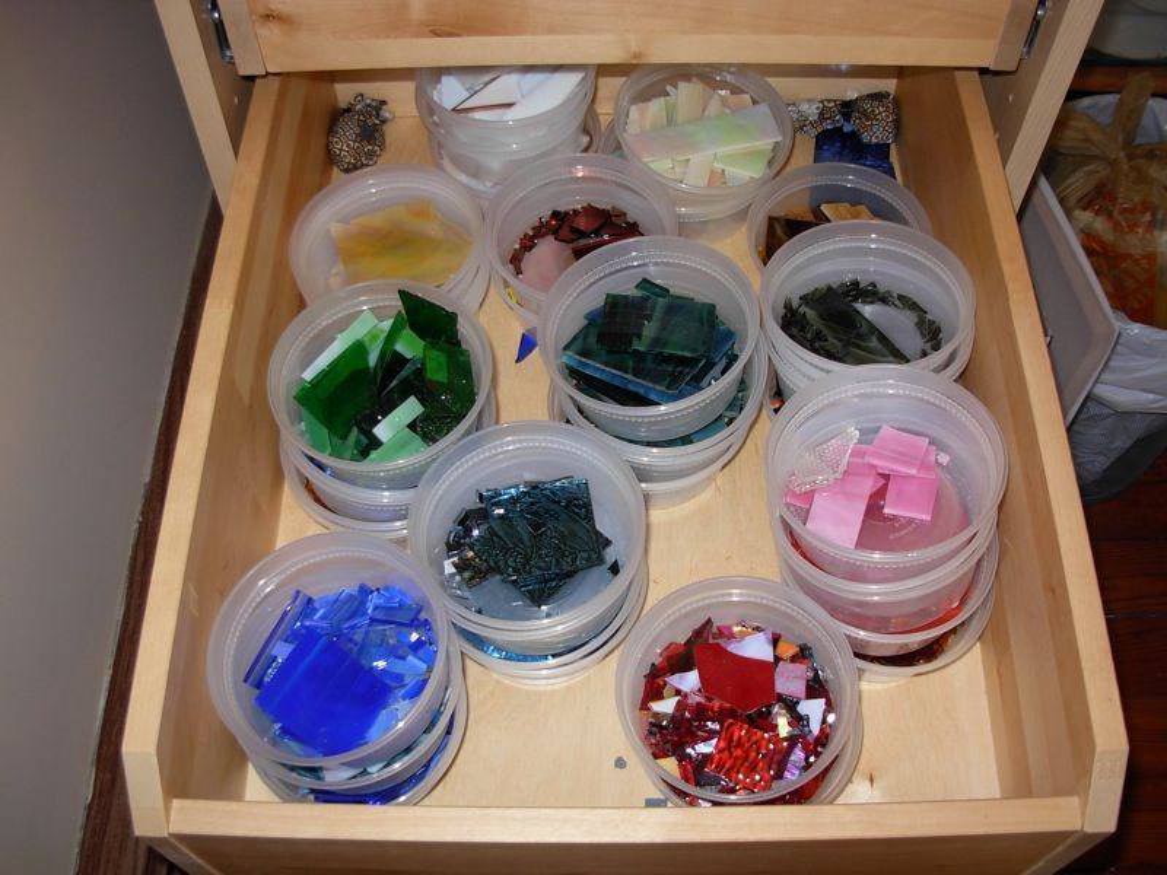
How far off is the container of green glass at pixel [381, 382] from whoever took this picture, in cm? around 88.0 cm
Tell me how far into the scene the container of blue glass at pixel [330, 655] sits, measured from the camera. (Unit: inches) around 32.1 in
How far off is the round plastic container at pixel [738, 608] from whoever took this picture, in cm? around 85.0 cm
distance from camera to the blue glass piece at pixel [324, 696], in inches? around 31.8 in
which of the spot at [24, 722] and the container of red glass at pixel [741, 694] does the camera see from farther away the spot at [24, 722]
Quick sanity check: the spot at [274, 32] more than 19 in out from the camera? yes
